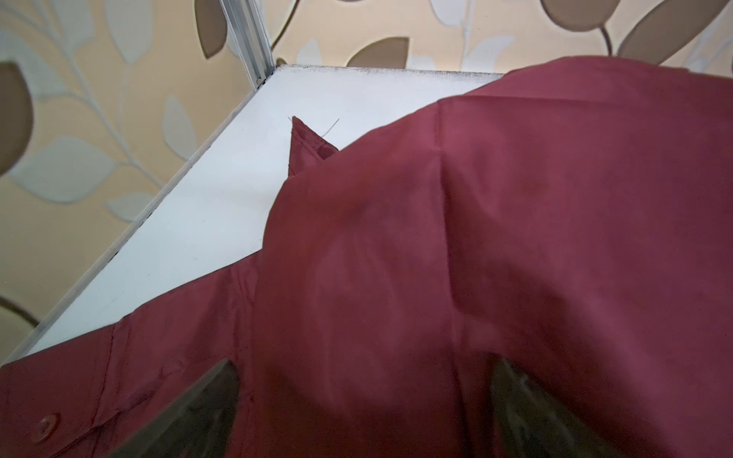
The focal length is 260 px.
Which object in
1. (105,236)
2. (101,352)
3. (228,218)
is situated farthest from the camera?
(105,236)

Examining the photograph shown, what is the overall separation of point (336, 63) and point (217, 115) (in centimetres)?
20.0

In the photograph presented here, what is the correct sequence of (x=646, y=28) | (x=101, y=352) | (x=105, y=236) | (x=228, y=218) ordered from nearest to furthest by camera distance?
1. (x=101, y=352)
2. (x=228, y=218)
3. (x=105, y=236)
4. (x=646, y=28)

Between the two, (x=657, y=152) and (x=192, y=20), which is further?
(x=192, y=20)

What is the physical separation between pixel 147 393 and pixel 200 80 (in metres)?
0.357

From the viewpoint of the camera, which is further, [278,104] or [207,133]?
[207,133]

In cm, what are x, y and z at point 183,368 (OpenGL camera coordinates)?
(-11.0, -7.9, -15.4)

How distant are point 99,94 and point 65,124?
0.138 feet

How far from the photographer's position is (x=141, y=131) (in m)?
0.284

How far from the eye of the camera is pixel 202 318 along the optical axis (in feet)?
0.566

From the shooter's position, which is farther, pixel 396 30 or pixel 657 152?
pixel 396 30

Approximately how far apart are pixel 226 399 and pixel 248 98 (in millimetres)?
458

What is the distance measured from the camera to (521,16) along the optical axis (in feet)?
1.054

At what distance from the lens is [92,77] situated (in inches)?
9.07

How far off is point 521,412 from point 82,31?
38.4 centimetres

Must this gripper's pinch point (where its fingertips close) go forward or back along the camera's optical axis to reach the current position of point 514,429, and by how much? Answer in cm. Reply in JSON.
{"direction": "back", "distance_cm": 2.0}

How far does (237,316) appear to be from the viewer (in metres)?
0.173

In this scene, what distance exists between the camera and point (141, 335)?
167 millimetres

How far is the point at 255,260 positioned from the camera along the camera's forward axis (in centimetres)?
19.7

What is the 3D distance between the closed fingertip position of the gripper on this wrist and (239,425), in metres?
0.093

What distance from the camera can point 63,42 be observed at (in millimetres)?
207

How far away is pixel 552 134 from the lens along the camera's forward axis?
0.095m

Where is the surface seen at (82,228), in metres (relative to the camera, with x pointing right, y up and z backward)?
(-0.263, -0.001, -0.236)

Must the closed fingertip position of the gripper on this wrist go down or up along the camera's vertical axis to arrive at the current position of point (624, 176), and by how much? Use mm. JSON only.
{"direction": "up", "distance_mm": 67}

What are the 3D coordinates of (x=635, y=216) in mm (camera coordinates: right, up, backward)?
(82, 3, -78)

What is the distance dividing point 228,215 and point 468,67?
37.3 cm

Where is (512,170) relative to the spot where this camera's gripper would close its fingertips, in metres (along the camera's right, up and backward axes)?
(0.055, 0.071, 0.000)
